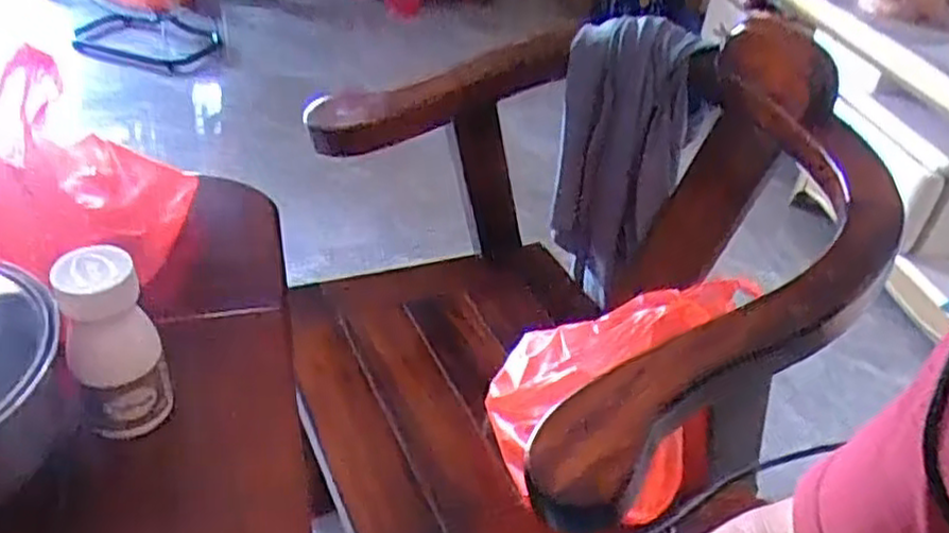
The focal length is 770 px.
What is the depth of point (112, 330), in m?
0.414
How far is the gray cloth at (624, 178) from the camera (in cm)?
87.1
